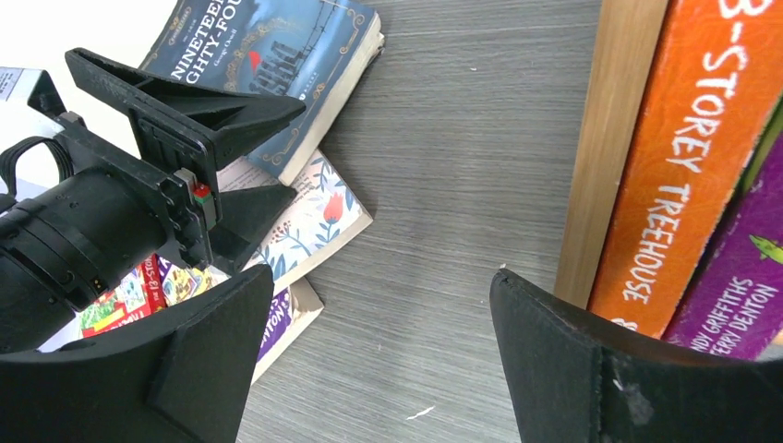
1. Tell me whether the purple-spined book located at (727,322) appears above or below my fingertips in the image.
The purple-spined book located at (727,322) appears below the fingertips in the image.
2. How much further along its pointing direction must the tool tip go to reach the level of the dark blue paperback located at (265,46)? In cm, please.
Estimated 24.4 centimetres.
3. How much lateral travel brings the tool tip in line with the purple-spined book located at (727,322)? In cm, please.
Best guess: 10.5 centimetres to the right.
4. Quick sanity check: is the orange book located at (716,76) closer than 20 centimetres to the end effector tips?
yes
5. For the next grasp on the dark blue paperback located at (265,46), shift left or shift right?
left
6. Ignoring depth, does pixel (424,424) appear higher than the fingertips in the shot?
No.
